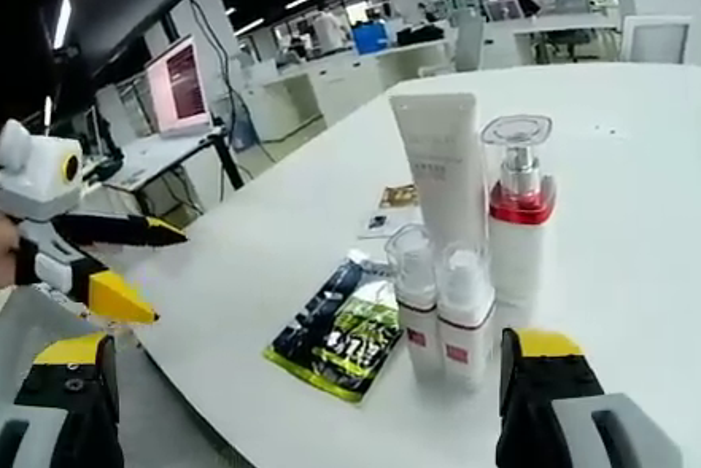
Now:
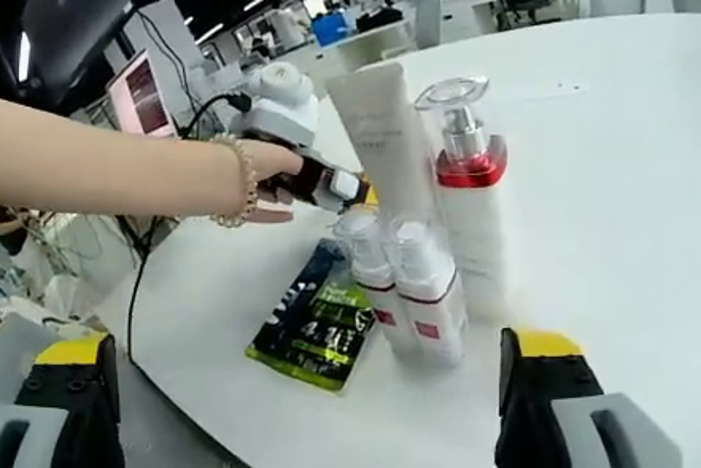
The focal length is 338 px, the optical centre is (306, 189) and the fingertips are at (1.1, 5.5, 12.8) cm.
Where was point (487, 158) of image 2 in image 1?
[539, 197]
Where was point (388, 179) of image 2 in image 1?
[444, 204]
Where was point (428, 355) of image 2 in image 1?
[449, 377]
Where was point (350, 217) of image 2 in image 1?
[402, 236]
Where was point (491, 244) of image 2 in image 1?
[528, 278]
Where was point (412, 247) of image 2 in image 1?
[462, 274]
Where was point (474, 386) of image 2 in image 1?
[490, 411]
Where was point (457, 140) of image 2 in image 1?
[513, 177]
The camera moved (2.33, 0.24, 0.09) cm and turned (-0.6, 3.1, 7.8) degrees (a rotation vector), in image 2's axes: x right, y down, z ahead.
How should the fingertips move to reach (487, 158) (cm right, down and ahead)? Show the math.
Same point in image 1: (539, 197)
Lens distortion: too large to triangulate
Depth ≈ 15.5 cm
Right of the camera ≈ 9.3 cm
Down from the camera ≈ -1.6 cm
Offset = (right, down, depth) - fingertips = (9.3, -1.6, 15.5) - (1.1, 5.5, 12.8) = (8.2, -7.1, 2.7) cm
If I closed now, would that point be between the fingertips? no
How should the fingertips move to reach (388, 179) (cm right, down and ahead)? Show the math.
Same point in image 1: (444, 204)
Lens distortion: too large to triangulate
Depth ≈ 20.5 cm
Right of the camera = (x - centre x) · depth / focal length = (388 - 306) · 20.5 / 338 = 5.0 cm
Down from the camera = (y - centre y) · depth / focal length = (179 - 189) · 20.5 / 338 = -0.6 cm
Offset = (right, down, depth) - fingertips = (5.0, -0.6, 20.5) - (1.1, 5.5, 12.8) = (3.9, -6.1, 7.7) cm
If I closed now, would that point be between the fingertips? no
